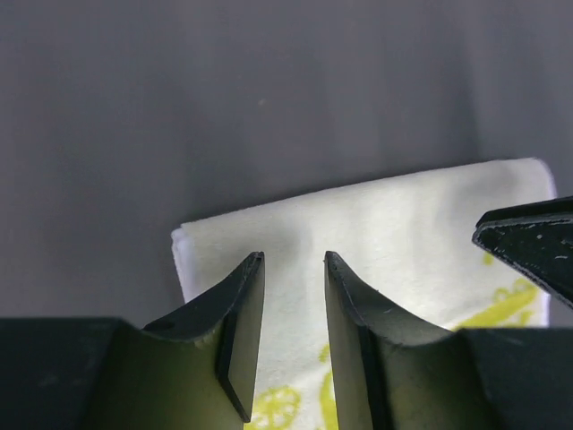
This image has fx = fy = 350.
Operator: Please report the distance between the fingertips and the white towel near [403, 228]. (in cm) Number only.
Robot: 8.5
